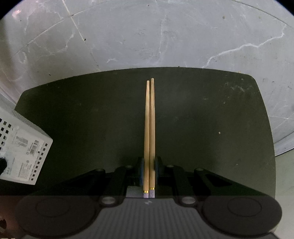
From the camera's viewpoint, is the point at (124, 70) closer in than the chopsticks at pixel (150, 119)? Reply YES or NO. NO
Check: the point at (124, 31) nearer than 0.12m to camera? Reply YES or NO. NO
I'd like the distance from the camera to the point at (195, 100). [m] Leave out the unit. 0.197
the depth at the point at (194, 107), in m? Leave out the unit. 0.193
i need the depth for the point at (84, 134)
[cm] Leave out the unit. 20.3
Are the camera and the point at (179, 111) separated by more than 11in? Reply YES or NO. NO
